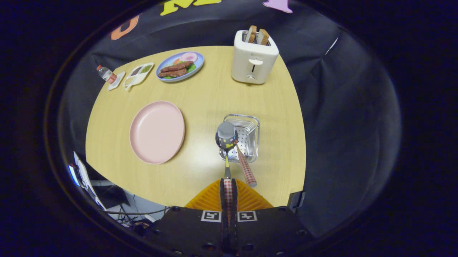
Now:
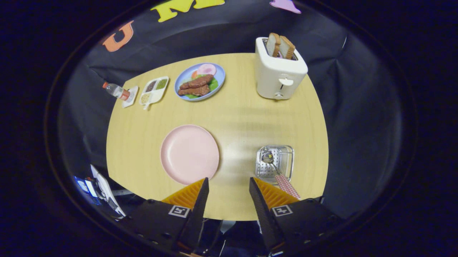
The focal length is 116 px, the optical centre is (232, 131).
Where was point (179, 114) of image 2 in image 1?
[155, 94]
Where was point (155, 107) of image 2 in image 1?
[136, 89]
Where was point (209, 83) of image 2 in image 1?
[188, 68]
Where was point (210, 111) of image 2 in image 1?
[183, 91]
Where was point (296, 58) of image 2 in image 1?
[269, 44]
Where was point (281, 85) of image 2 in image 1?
[252, 67]
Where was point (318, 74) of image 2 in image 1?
[301, 73]
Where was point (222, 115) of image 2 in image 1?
[193, 94]
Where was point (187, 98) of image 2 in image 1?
[165, 79]
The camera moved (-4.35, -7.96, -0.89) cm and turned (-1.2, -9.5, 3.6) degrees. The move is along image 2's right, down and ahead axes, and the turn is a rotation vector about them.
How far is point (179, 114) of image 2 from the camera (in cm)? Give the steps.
Same point in image 1: (155, 94)
Lens distortion: too large to triangulate
Estimated depth ≈ 38.9 cm
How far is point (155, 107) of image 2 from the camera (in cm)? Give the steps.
Same point in image 1: (136, 89)
Lens distortion: too large to triangulate
Estimated depth ≈ 40.7 cm
